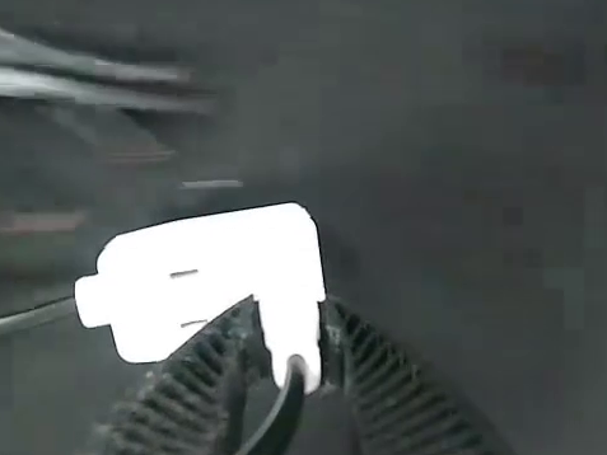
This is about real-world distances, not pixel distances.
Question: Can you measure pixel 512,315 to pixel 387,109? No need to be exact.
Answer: Approximately 75 mm.

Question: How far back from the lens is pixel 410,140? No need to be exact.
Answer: Approximately 157 mm.

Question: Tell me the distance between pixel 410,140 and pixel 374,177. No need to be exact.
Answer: Approximately 14 mm.

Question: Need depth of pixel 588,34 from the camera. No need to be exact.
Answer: Approximately 160 mm.

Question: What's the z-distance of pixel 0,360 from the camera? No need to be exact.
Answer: Approximately 152 mm.

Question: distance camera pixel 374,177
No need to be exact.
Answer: Approximately 158 mm.

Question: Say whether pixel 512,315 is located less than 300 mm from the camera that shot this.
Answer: Yes.

